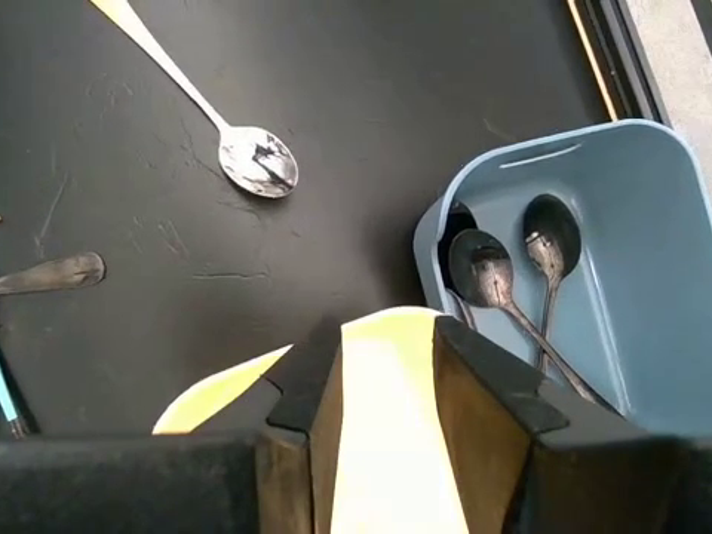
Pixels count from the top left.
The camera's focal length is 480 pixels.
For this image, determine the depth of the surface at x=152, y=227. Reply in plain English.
I'd estimate 260 mm.
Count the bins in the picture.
One bin.
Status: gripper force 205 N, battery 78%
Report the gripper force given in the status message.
205 N
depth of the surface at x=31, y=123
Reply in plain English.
It's roughly 249 mm from the lens.
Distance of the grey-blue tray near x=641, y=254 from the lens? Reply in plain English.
Roughly 284 mm.
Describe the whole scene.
A dark, scratched surface has a shiny spoon on it, along with the end of a metal handle and part of a light blue item at the left edge. On the right is a grey-blue bin with spoons inside. The gripper's dark and yellow parts fill the bottom of the view.
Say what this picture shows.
A gripper is above a dark surface with a spoon lying on it and a blue bin holding more spoons.
